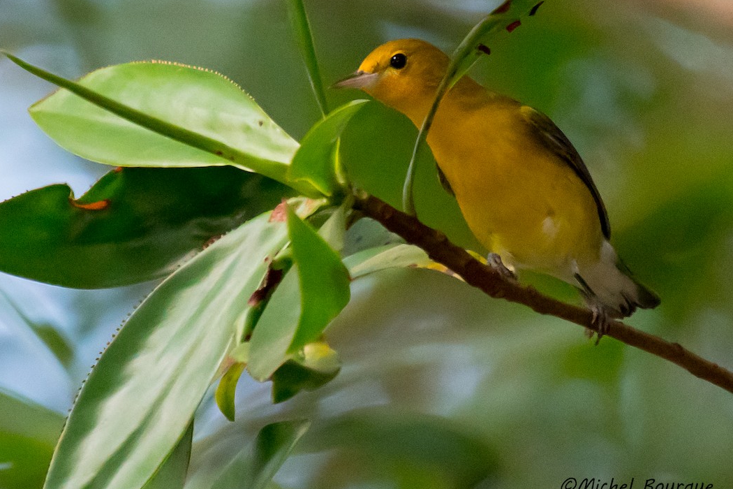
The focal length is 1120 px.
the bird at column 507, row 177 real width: 4 centimeters
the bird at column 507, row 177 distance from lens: 36 centimeters
